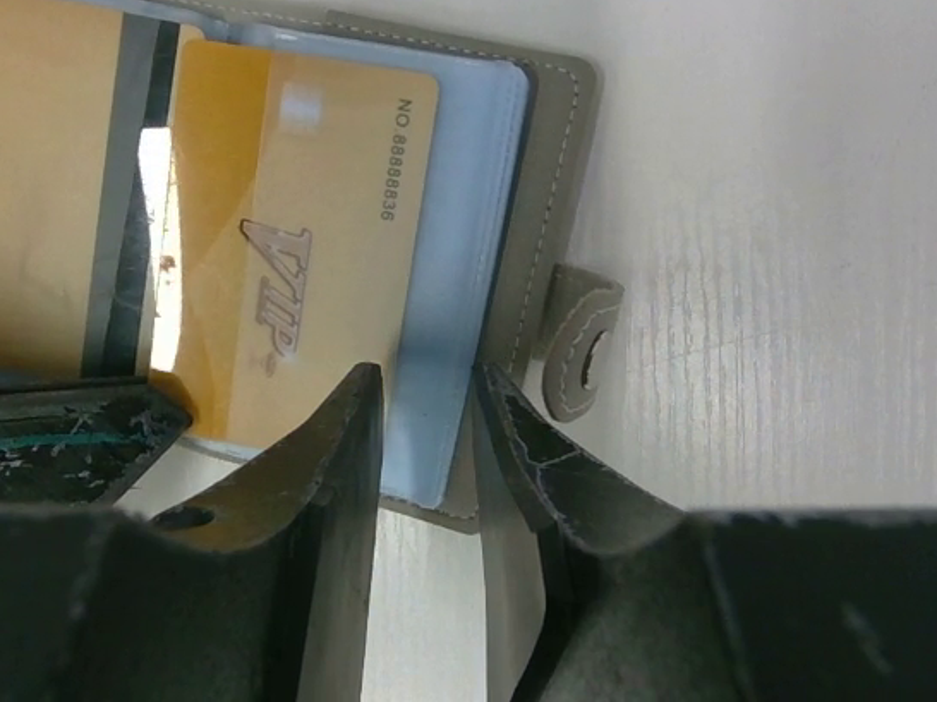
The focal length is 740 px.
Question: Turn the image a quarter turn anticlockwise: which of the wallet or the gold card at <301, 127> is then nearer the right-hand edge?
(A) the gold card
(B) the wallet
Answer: (B) the wallet

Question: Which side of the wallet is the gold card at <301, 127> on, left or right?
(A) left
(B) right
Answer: (A) left

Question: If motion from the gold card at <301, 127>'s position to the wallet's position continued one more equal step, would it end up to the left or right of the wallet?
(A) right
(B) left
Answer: (A) right

